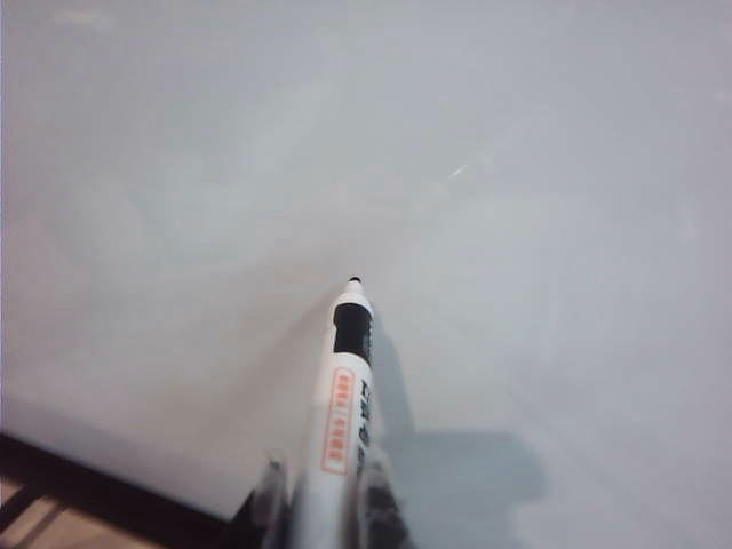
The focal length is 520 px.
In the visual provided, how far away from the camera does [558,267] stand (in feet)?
0.642

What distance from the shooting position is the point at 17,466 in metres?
0.476

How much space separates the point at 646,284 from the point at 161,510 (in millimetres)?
397

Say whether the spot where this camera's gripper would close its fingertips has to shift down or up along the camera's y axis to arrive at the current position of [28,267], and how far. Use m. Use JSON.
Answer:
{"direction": "up", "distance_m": 0.042}

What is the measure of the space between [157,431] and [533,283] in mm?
299

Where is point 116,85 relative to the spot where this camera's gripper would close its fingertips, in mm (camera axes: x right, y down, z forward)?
(-153, -156, 235)

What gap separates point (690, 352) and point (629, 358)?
2.0 centimetres

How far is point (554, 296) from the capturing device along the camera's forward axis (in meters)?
0.200

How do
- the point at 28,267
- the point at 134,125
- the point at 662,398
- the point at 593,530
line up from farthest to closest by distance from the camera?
the point at 28,267 → the point at 134,125 → the point at 593,530 → the point at 662,398

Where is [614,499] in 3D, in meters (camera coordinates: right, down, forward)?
(0.107, 0.100, 0.231)

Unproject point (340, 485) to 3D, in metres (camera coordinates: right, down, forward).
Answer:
(-0.006, 0.041, 0.101)

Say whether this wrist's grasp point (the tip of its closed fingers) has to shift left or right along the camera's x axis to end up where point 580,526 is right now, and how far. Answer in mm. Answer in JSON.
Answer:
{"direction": "right", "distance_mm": 107}

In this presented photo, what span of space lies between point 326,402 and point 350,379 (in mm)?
10

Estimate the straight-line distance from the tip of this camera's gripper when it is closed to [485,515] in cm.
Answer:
20.8

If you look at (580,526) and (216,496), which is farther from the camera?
(216,496)

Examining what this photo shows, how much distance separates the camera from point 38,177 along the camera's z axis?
0.393 m

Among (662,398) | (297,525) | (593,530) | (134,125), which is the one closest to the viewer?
(297,525)

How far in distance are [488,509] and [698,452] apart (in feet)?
0.349

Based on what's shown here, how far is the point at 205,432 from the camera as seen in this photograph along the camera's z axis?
13.73 inches

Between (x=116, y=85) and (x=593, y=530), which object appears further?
(x=116, y=85)

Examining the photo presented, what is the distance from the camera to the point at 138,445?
0.398 meters

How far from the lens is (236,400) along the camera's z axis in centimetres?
32.0

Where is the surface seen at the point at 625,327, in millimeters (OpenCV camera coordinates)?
(93, 20, 193)

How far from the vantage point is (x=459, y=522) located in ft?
0.924

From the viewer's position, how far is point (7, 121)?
0.394 m

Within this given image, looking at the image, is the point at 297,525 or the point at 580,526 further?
the point at 580,526
